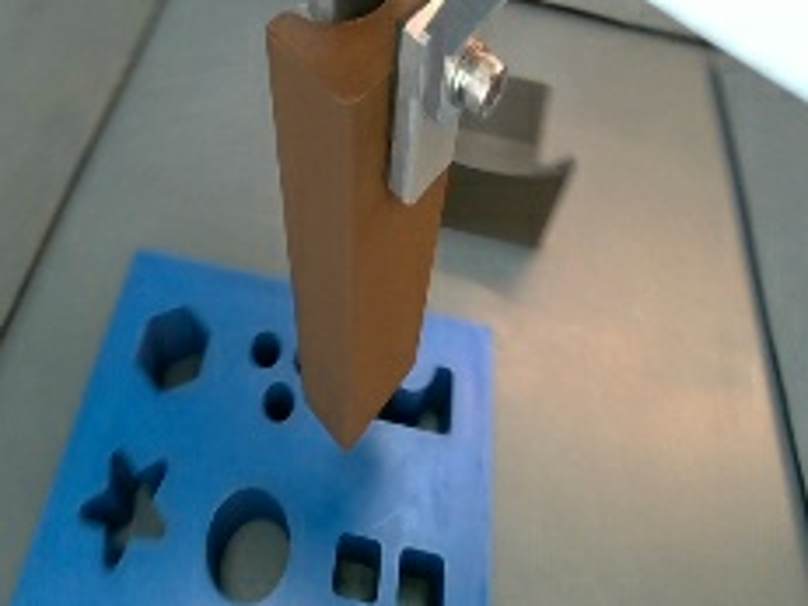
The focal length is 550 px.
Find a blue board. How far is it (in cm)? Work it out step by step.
Pixel: (194, 408)
Endpoints: (61, 471), (491, 471)
Span in the image = 491 − 61 = 430 px
Physical span ≈ 23.3 cm
Depth = focal length × physical span ÷ span in the image = 550 × 23.3 ÷ 430 = 29.8 cm
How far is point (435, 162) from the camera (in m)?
0.149
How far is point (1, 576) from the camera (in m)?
0.313
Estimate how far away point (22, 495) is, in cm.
33.2
